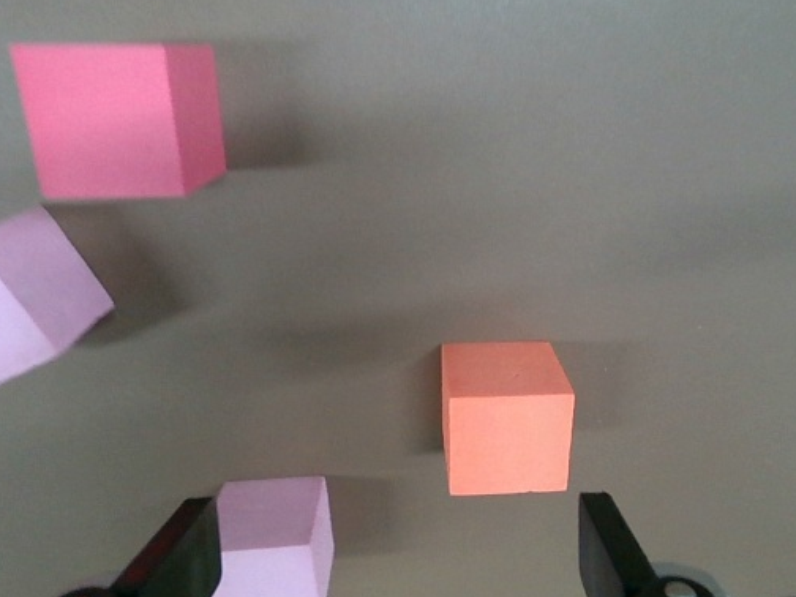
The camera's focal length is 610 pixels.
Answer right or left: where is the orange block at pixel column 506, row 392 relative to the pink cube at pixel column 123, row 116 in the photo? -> right
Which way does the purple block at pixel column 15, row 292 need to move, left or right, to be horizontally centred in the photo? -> right
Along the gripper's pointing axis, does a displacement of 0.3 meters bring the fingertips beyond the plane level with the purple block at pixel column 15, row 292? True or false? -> True.
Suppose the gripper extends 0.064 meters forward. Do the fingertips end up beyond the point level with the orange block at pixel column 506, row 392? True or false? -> False.
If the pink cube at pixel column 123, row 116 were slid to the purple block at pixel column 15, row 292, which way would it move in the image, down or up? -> down
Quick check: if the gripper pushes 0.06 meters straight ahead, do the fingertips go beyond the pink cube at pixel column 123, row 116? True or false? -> False.
